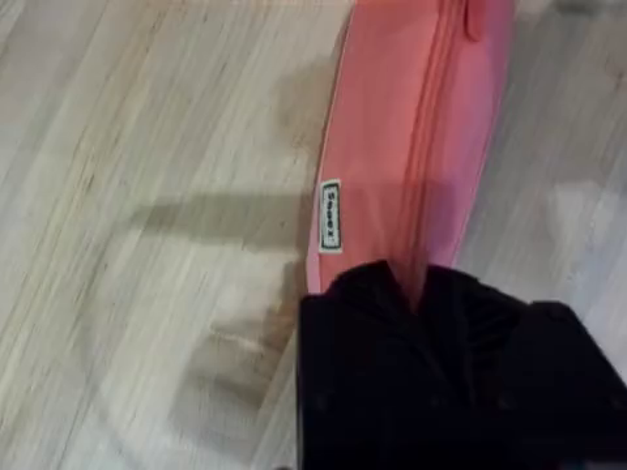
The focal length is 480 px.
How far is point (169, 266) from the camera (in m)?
0.281
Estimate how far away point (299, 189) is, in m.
0.284
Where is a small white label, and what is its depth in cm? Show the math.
Position in the image: (328, 195)
Edge pixels: (330, 180), (330, 252)
Size in the image = 252 - 180 = 72 px
Actual size ≈ 3.5 cm
Depth = focal length · actual size / size in the image = 480 · 3.5 / 72 = 23.3 cm
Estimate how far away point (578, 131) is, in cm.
28.6
